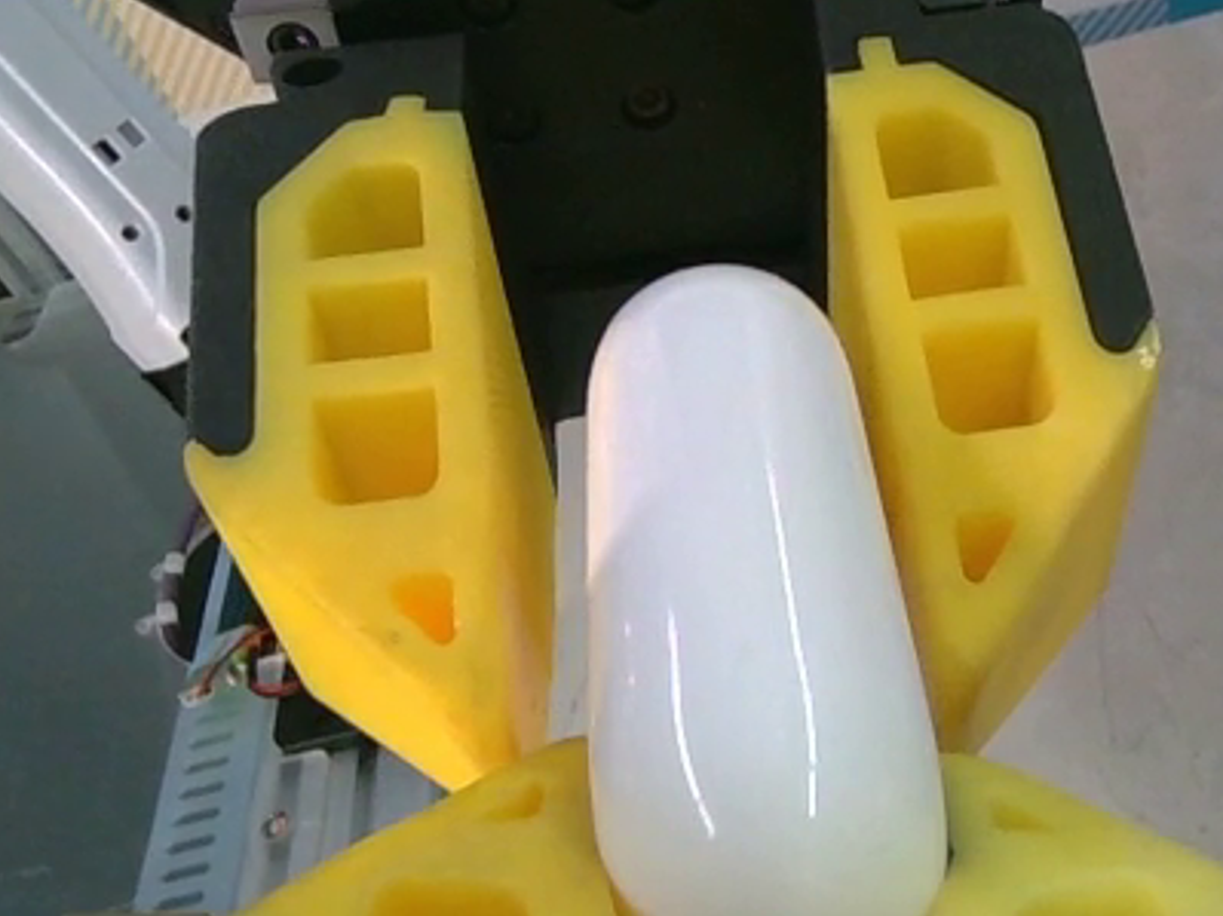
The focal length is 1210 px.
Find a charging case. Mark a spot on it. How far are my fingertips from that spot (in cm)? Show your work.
Where the fingertips would meet: pixel (771, 829), depth: about 9.3 cm
Charging case: pixel (761, 651), depth: about 6.9 cm
Forward = object depth - fingertip depth = 6.9 - 9.3 = -2.4 cm
Right of the fingertips: about -0.1 cm
Down from the fingertips: about -1.9 cm
Total distance = sqrt(forward^2 + right^2 + down^2) = sqrt((-2.4)^2 + (-0.1)^2 + (-1.9)^2) = 3.1 cm
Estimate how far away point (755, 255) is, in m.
0.155
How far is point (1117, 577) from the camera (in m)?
0.445
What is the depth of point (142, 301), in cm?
39.3
